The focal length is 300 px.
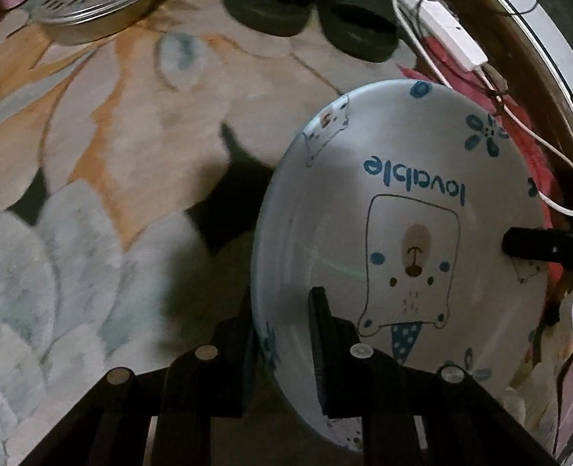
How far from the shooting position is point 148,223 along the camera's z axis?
0.179 metres

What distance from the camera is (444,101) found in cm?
12.6

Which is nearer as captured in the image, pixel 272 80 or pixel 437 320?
pixel 437 320

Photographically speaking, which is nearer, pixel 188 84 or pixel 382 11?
pixel 188 84

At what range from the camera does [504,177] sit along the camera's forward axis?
5.57 inches

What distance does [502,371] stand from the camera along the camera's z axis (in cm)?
12.9

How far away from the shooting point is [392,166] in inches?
5.48

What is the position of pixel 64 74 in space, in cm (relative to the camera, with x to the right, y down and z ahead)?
(-19.1, -13.3, 17.3)

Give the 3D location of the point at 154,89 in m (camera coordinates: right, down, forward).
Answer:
(-0.104, -0.112, 0.196)

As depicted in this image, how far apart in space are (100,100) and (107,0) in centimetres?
9.6

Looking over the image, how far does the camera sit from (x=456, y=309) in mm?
148

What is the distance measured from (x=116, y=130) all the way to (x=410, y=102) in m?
0.194

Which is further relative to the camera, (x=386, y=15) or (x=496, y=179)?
(x=386, y=15)

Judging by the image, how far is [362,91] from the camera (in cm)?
11.4

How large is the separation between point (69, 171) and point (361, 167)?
0.193m

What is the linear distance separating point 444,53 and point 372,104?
358mm

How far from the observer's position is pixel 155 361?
0.164m

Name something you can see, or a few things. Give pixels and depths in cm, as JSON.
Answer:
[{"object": "floral carpet", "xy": [107, 170], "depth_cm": 17.6}]
